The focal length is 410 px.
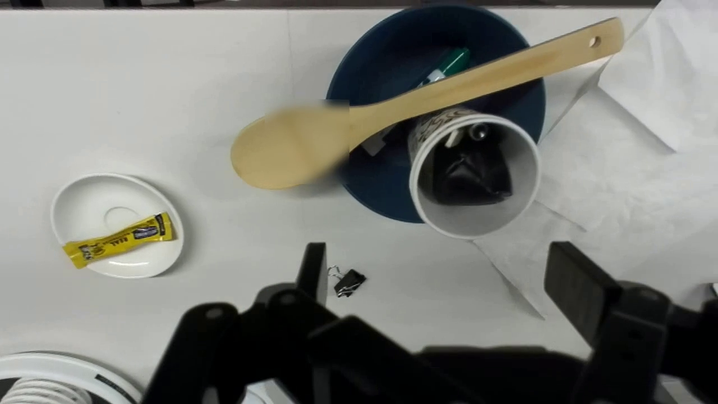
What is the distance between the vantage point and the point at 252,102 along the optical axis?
1.217ft

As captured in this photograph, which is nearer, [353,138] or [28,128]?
[353,138]

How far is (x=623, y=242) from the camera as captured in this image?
1.547 feet

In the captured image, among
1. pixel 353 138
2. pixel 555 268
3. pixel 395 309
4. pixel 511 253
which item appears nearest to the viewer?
pixel 555 268

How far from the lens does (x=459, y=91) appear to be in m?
0.31

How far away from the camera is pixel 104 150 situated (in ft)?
1.26

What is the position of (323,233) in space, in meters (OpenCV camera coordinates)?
(-0.040, 0.031, 0.440)

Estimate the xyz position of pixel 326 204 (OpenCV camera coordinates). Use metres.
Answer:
(-0.036, 0.000, 0.424)

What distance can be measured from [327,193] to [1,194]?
0.31 meters

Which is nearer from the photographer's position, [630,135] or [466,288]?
[630,135]

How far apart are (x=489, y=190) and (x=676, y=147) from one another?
0.845 feet

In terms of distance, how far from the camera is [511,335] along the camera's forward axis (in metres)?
0.53

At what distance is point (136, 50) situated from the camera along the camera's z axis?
1.133ft

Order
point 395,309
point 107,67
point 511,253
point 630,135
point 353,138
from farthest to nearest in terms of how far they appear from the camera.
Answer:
point 395,309, point 511,253, point 630,135, point 107,67, point 353,138

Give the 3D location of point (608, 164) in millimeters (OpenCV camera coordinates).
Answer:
(253, -41, 421)

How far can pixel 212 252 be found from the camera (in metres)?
0.44

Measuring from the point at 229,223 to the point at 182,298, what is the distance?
0.390 feet

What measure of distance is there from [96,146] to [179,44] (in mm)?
128

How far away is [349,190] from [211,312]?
0.794ft

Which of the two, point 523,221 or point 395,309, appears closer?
point 523,221

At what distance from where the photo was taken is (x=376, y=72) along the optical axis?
1.201 feet

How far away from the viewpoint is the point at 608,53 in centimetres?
29.7

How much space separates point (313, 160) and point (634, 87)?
1.014ft
